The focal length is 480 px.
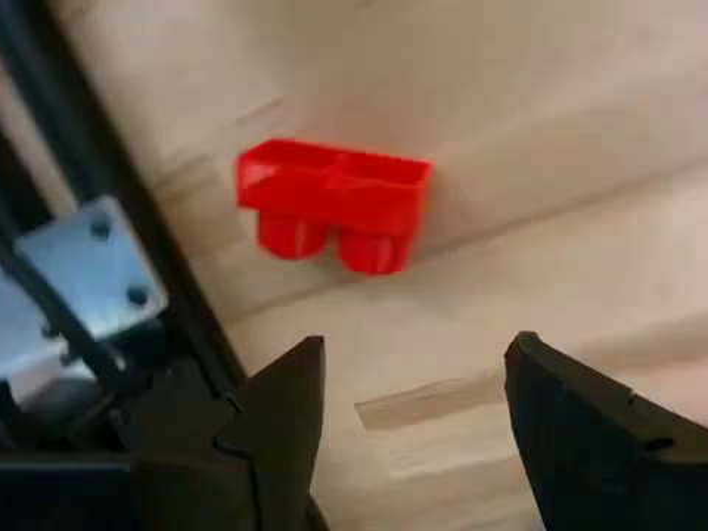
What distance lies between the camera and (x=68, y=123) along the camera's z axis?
0.19 meters

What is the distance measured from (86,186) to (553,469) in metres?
0.19

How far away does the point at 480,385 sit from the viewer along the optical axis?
0.20 metres

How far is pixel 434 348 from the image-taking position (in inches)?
7.88

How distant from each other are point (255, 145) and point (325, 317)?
0.08 meters

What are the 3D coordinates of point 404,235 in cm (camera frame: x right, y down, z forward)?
(1.7, -1.0, 15.7)

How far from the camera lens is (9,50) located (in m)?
0.19

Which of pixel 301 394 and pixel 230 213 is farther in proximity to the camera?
pixel 230 213

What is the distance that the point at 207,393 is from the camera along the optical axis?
19.3cm

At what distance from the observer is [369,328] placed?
0.20m

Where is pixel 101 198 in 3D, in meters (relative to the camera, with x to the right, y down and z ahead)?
(-0.099, -0.026, 0.190)

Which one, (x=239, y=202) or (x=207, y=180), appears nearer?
(x=239, y=202)

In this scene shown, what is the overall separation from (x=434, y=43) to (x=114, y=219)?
5.34 inches

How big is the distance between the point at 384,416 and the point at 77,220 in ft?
0.50

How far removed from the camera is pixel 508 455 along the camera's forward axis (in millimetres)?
207

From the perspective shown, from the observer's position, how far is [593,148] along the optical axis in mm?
161

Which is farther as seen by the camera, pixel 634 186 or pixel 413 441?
pixel 413 441
